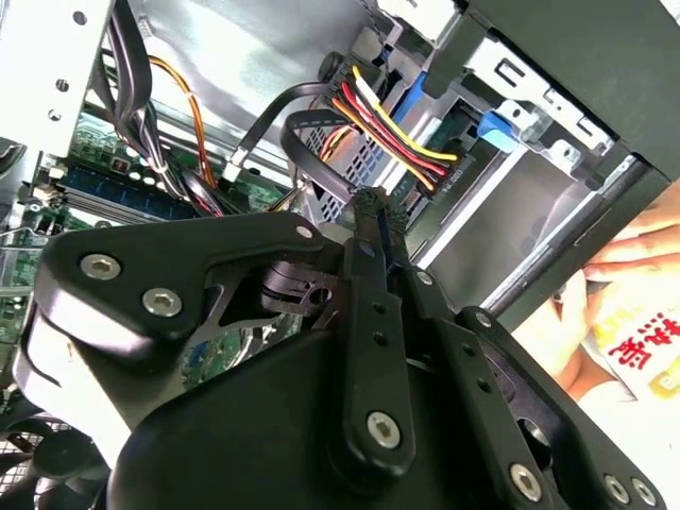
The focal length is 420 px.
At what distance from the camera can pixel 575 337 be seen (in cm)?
46.1

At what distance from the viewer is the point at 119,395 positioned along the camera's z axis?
65mm

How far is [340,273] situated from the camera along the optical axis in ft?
0.359

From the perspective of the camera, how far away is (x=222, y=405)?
64 millimetres

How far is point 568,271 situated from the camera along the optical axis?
0.208 m

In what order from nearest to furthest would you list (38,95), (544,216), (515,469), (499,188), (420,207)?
(515,469), (38,95), (420,207), (544,216), (499,188)

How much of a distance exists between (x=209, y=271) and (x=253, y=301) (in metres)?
0.025

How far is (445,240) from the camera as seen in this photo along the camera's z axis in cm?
20.4

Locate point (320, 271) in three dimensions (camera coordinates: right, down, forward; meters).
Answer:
(-0.005, 0.005, 0.113)

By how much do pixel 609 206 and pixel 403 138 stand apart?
102mm

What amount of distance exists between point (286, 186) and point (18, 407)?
266mm

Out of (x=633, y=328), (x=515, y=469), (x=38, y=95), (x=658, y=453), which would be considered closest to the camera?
(x=515, y=469)

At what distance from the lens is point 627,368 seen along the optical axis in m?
0.656

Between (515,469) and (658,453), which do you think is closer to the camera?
(515,469)

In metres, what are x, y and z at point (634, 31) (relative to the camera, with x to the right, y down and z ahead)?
(0.101, -0.075, 0.141)

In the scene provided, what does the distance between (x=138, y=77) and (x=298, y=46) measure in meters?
0.149

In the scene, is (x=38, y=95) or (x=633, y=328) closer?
(x=38, y=95)

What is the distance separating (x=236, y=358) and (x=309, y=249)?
244mm

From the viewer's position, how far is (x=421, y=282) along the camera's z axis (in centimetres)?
12.2

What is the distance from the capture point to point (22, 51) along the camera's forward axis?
0.380ft

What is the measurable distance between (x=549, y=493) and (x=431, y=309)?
0.051 m

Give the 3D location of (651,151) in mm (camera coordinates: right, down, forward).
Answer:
(131, -42, 173)

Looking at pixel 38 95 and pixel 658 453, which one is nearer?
pixel 38 95
